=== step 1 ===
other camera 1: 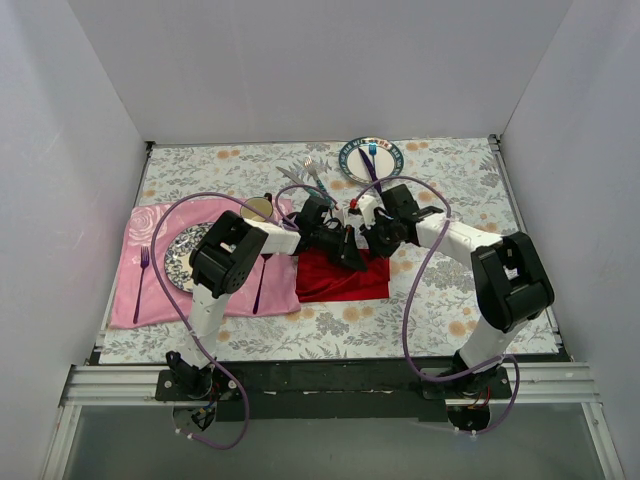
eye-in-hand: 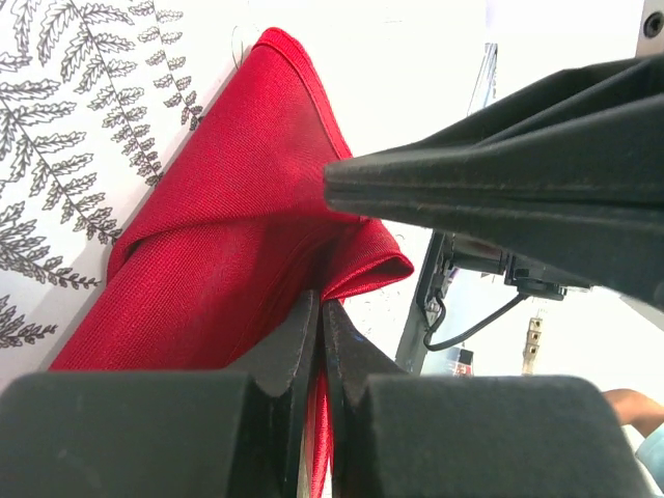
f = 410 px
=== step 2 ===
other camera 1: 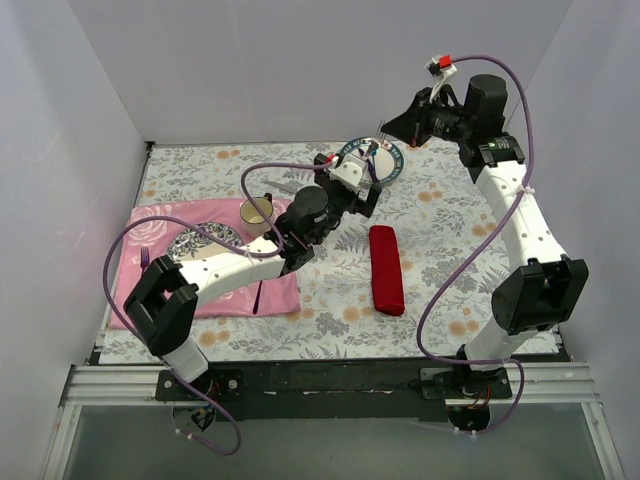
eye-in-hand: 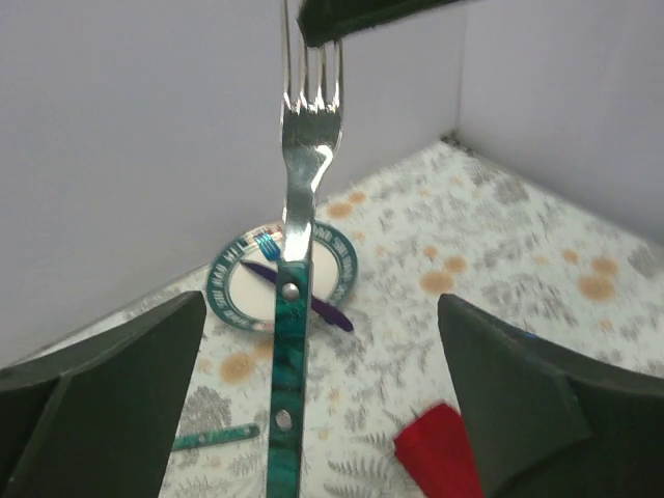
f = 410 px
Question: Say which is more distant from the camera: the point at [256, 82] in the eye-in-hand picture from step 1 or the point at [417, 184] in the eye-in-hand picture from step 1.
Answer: point at [256, 82] in the eye-in-hand picture from step 1

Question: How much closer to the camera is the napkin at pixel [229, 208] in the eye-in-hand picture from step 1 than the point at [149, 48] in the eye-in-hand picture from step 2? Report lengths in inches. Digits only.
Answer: 12.2

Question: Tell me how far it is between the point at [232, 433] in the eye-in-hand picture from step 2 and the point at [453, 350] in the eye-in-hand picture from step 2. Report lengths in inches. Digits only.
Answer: 13.3

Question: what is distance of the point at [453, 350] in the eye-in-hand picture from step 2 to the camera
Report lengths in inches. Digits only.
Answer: 5.2

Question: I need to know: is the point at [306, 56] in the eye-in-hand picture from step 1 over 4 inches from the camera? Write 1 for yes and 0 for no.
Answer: 1

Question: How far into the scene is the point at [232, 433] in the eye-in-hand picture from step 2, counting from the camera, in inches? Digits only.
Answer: 15.9

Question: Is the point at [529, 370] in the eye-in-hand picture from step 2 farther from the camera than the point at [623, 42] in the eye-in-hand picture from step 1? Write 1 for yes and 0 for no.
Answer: 0

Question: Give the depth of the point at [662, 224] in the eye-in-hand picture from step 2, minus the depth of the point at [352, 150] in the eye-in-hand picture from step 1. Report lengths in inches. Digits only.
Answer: 12.7

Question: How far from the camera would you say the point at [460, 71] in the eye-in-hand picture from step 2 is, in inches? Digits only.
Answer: 27.3

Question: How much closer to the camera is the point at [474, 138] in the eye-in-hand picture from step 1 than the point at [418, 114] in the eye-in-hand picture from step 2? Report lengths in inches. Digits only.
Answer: 22.9

